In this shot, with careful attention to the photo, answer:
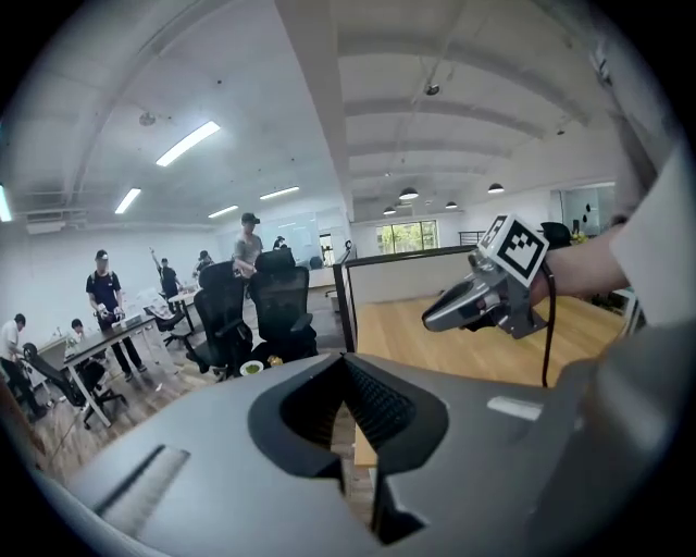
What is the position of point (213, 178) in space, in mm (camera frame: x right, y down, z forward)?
(-3776, -2797, 3492)

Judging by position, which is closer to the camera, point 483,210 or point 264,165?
point 264,165

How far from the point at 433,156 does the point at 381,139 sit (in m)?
2.069

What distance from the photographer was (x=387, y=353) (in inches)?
20.82

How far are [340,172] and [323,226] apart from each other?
3596mm

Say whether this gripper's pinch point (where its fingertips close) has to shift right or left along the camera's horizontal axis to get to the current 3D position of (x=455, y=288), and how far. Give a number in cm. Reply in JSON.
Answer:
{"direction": "right", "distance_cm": 16.4}

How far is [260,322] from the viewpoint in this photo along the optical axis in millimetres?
1263

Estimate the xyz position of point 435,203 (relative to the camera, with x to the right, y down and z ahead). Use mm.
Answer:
(4212, -3484, 6879)

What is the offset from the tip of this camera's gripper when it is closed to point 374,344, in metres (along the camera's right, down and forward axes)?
(0.097, 0.199, 0.477)

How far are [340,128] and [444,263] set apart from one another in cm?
143.8

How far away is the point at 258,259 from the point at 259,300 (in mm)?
346

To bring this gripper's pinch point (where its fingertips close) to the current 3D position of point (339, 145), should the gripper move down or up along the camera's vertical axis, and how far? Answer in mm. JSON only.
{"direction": "up", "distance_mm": 1444}

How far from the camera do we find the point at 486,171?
489.9cm

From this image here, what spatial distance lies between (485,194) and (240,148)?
905.5cm

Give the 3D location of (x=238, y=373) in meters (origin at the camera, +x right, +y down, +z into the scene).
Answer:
(-0.715, 0.640, 0.882)

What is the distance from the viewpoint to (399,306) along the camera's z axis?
34.66 inches

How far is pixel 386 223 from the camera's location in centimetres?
724.9

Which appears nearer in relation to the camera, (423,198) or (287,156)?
(287,156)

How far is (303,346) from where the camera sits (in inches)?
44.60

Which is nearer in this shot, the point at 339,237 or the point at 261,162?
the point at 261,162

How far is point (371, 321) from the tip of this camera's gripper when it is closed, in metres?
0.681

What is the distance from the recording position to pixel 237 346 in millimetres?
1132

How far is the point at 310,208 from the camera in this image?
17.827 ft

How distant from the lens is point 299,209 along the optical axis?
540.4cm

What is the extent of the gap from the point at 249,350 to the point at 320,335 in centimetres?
107.2

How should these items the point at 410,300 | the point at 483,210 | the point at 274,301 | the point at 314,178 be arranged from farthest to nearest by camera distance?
the point at 483,210
the point at 314,178
the point at 274,301
the point at 410,300

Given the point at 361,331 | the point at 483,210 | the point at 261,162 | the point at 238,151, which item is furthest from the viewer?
the point at 483,210
